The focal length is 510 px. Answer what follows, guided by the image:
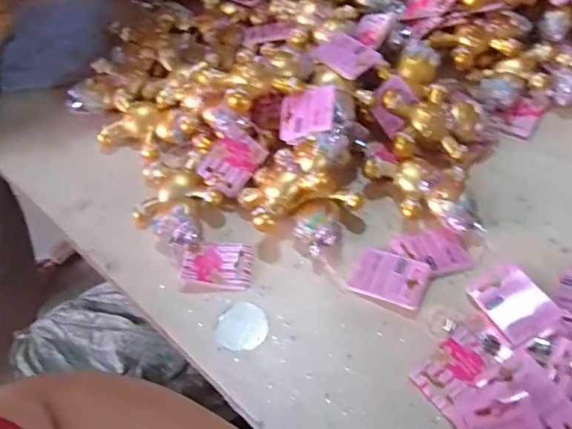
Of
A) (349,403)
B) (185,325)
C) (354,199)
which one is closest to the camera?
(349,403)

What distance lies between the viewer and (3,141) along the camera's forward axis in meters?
0.579

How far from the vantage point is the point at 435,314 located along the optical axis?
0.429 meters

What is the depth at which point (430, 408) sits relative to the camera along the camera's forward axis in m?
0.382

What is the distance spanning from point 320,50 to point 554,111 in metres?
0.271

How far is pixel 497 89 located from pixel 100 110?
1.510 ft

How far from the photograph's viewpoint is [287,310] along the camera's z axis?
1.463 feet

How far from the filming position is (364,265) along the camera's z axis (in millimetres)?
461

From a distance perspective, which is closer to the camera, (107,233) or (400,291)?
(400,291)

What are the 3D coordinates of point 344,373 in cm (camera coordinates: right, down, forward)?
(4.6, 12.4, 40.3)

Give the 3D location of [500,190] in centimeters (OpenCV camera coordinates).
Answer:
(21.3, -2.4, 51.6)

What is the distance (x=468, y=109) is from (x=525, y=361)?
25.3 centimetres

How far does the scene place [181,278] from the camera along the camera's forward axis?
45.9 centimetres

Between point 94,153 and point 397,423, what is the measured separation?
42.1 centimetres

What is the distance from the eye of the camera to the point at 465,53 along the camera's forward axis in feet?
1.900

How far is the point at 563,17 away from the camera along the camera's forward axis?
2.062 feet

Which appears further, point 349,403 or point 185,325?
point 185,325

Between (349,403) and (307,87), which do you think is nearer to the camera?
(349,403)

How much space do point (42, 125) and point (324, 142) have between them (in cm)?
34.7

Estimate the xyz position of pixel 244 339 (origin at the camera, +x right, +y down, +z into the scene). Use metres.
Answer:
(-0.035, 0.105, 0.430)

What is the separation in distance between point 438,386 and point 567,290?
138mm

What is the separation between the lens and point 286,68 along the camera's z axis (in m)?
0.532

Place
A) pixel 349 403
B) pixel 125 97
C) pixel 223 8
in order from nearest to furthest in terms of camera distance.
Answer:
pixel 349 403, pixel 125 97, pixel 223 8
